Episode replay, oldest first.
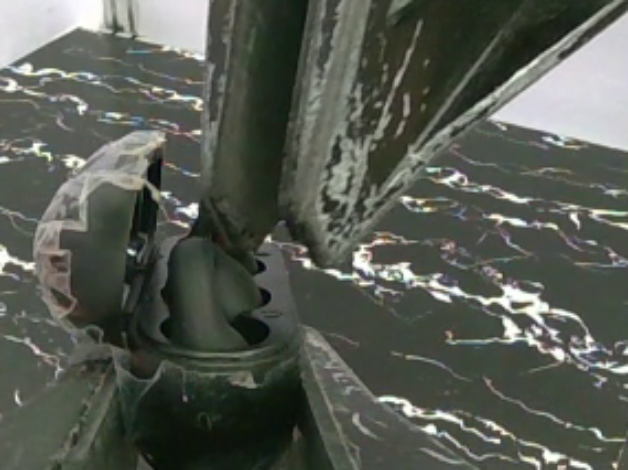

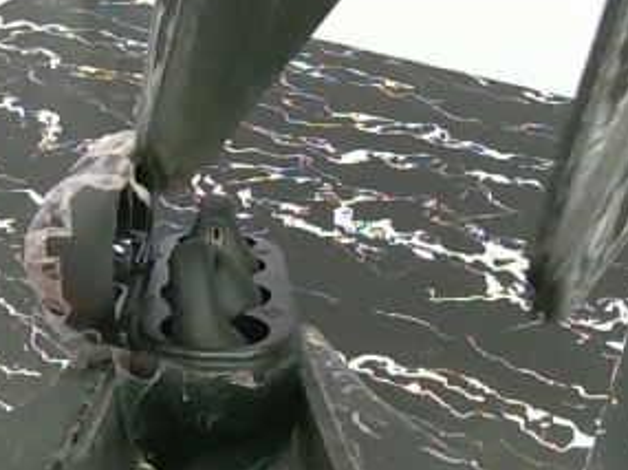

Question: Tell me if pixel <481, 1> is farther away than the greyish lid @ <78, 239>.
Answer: yes

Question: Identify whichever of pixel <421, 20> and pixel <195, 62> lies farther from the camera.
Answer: pixel <421, 20>

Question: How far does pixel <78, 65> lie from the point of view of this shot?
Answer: 82.0 centimeters

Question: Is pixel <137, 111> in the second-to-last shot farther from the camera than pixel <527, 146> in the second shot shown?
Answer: yes

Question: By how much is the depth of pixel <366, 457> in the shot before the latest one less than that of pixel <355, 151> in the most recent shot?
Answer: 62.6 centimeters

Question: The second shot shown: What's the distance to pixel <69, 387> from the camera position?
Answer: 10.8 centimeters

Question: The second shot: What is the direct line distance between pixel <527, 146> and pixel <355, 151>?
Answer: 14.3 centimeters

